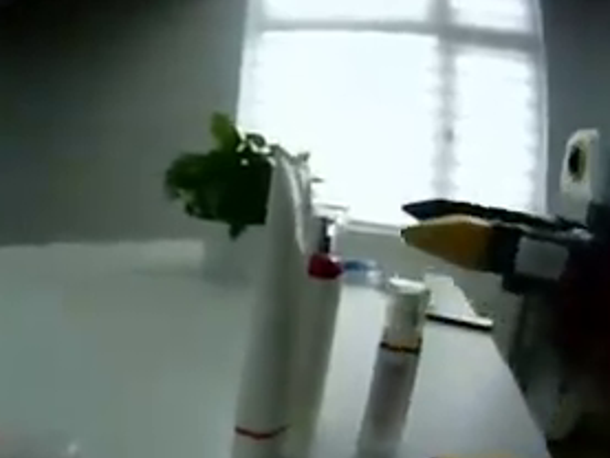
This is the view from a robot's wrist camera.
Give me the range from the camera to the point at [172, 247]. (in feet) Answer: 5.1 ft
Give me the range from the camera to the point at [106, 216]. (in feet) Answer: 9.4 ft
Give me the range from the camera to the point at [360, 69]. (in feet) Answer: 8.3 ft
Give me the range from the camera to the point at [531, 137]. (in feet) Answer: 7.6 ft
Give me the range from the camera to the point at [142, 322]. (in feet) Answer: 1.8 ft
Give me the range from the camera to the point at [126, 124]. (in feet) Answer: 9.4 ft
